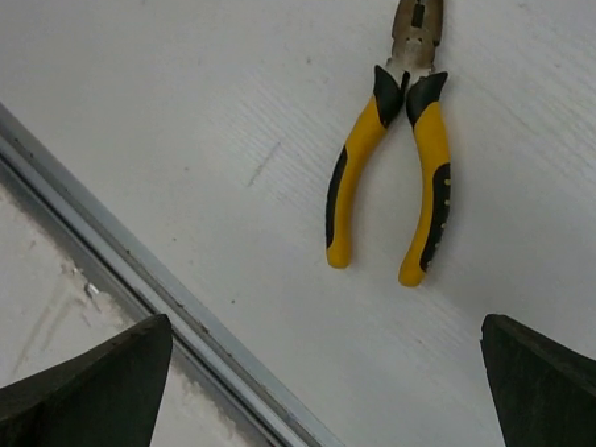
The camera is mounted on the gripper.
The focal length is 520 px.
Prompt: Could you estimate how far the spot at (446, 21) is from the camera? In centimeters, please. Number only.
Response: 23.0

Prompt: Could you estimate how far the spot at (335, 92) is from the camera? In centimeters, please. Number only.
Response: 25.4

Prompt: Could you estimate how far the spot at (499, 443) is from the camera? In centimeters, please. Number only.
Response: 23.8

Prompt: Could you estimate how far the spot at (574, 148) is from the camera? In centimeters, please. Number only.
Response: 21.4

